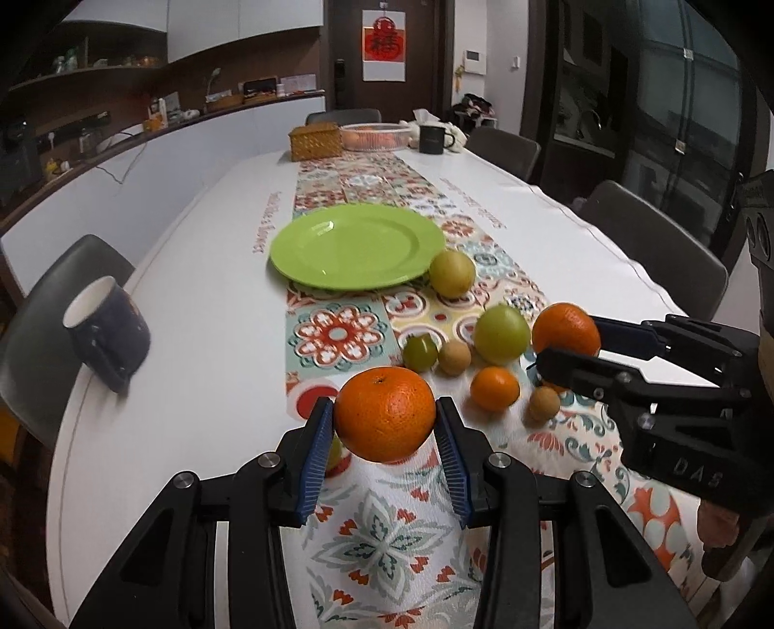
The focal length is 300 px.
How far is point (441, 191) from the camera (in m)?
0.560
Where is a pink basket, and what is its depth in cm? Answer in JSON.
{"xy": [375, 137], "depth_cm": 82.1}
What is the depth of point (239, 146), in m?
1.487
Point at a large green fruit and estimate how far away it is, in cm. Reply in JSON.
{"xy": [500, 333], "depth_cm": 21.9}
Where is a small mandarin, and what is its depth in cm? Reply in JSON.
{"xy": [494, 388], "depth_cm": 19.7}
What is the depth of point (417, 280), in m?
0.330
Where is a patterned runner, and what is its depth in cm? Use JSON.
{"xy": [387, 541], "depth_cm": 14.8}
